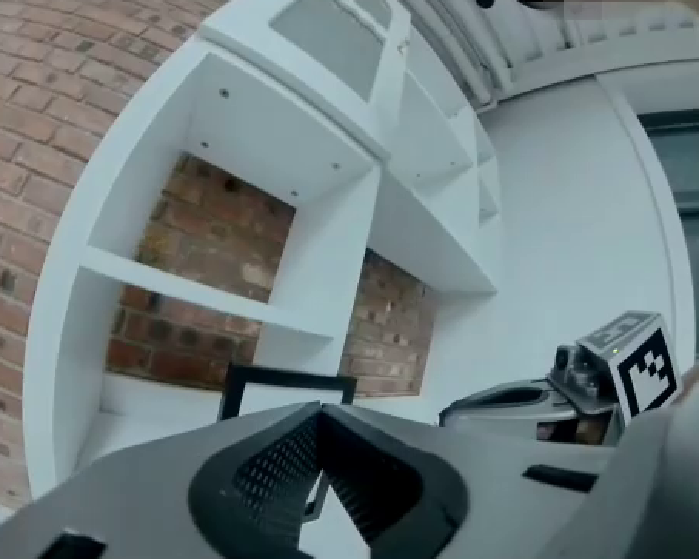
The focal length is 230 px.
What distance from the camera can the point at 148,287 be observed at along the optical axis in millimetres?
143

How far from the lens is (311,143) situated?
297 millimetres

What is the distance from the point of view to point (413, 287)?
38.29 inches

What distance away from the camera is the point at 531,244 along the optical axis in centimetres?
76.0

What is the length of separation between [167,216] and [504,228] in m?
1.095

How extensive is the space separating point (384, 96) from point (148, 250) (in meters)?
0.509

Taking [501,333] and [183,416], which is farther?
[501,333]

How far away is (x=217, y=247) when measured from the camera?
45.3 cm

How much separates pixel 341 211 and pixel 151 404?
0.451 meters

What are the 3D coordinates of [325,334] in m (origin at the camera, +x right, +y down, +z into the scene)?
(-0.026, 0.063, 0.258)

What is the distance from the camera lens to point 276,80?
21.5 cm

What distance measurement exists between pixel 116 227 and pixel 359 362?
2.360 ft

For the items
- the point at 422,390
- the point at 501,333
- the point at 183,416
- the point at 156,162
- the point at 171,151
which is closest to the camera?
the point at 156,162

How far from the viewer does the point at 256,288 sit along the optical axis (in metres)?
0.513

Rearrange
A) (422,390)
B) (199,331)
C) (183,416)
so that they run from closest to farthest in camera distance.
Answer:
(183,416), (199,331), (422,390)

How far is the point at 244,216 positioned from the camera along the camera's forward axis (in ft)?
1.617

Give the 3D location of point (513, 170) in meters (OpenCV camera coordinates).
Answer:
(0.970, -0.635, 1.172)

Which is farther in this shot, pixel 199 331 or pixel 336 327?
pixel 199 331

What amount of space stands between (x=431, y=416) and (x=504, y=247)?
0.702m

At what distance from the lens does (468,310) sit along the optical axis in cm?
84.5

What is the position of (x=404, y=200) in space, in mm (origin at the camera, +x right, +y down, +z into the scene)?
(102, -145, 419)

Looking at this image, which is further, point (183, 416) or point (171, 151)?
point (183, 416)

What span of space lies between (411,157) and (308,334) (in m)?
0.670
